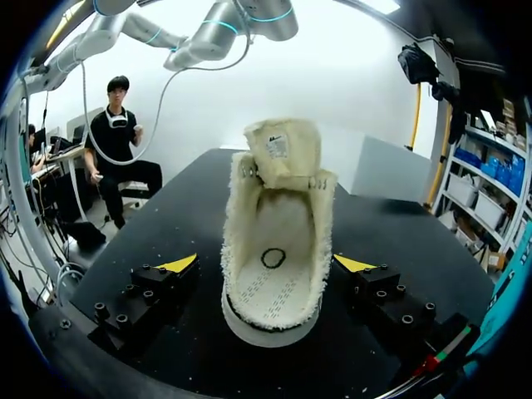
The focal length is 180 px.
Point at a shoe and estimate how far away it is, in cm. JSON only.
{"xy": [278, 240], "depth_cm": 19.7}
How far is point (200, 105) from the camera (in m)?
1.24
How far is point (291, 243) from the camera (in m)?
0.19
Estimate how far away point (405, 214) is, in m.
0.32
